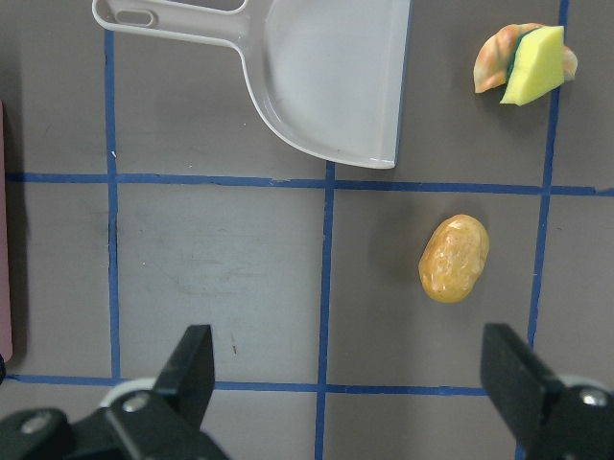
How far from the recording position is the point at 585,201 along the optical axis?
494 mm

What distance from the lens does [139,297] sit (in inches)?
19.90

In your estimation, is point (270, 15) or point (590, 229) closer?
point (270, 15)

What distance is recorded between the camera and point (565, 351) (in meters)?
0.51

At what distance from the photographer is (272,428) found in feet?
1.72

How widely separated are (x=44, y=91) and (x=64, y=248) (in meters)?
0.17

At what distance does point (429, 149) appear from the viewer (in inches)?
19.16

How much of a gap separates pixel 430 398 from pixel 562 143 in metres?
0.32

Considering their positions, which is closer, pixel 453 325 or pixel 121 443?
pixel 121 443

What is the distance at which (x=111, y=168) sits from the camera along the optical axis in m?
0.49

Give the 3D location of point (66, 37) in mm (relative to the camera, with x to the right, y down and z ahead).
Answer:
(-262, -201, 472)

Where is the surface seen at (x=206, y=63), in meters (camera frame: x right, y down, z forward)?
(-0.115, -0.175, 0.476)

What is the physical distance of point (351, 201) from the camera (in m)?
0.49

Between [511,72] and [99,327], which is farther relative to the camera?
[99,327]

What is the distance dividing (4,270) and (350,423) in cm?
42.5

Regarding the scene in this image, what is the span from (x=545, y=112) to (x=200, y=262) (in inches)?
16.17

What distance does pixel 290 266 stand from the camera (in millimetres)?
502
